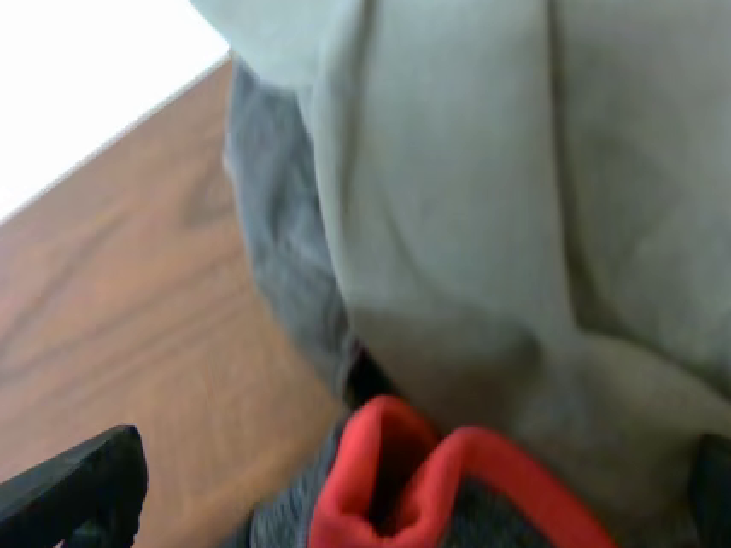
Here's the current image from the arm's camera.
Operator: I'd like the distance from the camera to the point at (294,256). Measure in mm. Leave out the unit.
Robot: 144
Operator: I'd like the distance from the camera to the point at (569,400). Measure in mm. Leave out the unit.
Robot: 95
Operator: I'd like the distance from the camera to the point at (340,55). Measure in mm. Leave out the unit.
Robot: 143
